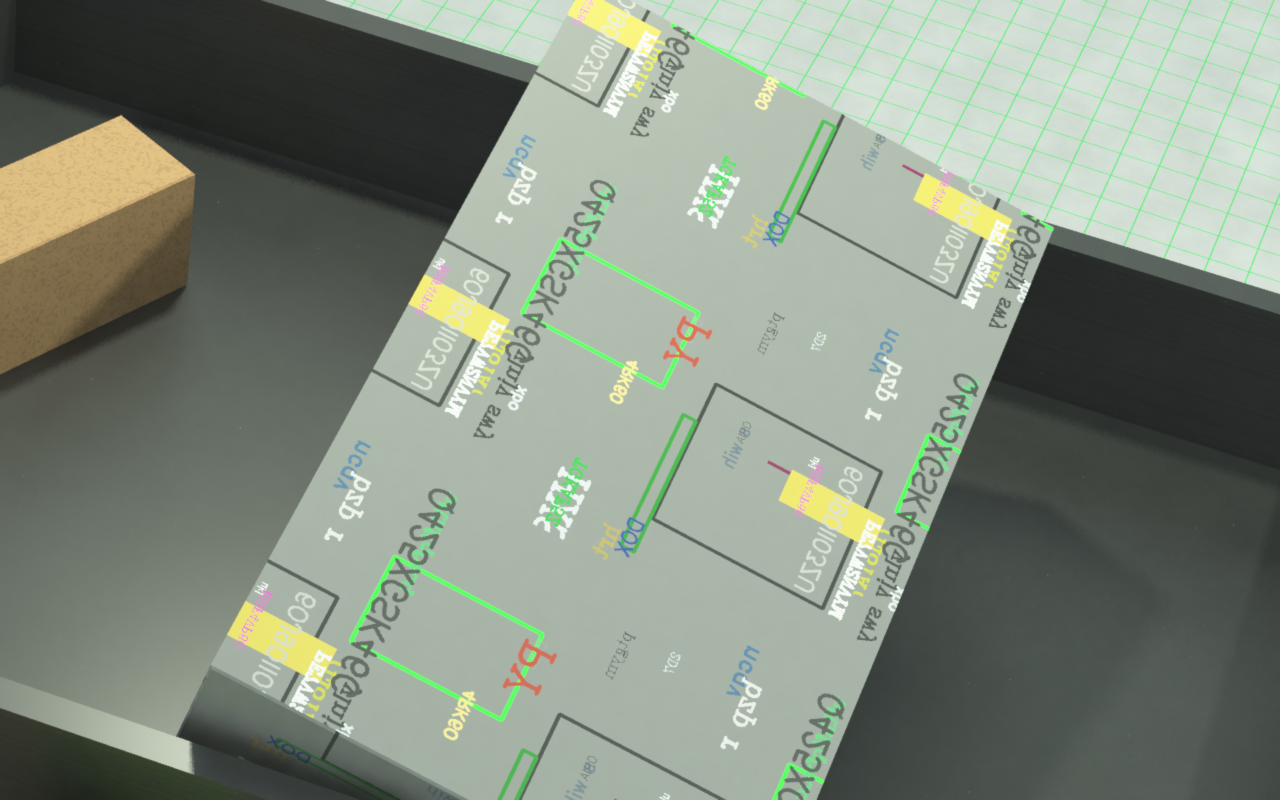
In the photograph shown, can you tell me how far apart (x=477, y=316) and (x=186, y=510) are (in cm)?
16.5

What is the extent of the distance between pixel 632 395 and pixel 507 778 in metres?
0.152

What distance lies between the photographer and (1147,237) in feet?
8.470

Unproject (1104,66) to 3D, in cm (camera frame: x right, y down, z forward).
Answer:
(34.2, -24.6, 273.1)

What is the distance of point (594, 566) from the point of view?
1.198 m

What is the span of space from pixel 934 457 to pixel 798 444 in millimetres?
49

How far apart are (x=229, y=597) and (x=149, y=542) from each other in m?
0.039

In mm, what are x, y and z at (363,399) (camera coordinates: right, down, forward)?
(-90, 0, 1202)

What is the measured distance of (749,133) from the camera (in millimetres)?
1307

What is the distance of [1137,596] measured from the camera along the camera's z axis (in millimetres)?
1370

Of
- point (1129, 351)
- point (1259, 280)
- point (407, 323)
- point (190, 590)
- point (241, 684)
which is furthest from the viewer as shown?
point (1259, 280)

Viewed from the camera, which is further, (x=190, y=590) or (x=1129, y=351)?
(x=1129, y=351)

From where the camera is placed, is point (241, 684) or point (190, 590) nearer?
point (241, 684)

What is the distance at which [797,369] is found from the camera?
1.262 metres

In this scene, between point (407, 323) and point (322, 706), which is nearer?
point (322, 706)

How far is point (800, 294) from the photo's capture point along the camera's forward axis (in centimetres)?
127.8

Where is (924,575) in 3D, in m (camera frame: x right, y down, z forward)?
(0.105, 0.064, 1.363)

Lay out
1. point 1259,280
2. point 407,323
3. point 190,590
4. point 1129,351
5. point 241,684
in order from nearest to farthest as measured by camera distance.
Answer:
1. point 241,684
2. point 407,323
3. point 190,590
4. point 1129,351
5. point 1259,280

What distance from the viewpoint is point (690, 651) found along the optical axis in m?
1.193

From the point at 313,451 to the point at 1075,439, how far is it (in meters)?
0.296

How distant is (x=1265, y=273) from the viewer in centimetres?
256.9

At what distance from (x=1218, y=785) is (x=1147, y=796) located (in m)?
0.028

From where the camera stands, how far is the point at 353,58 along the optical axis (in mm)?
1456
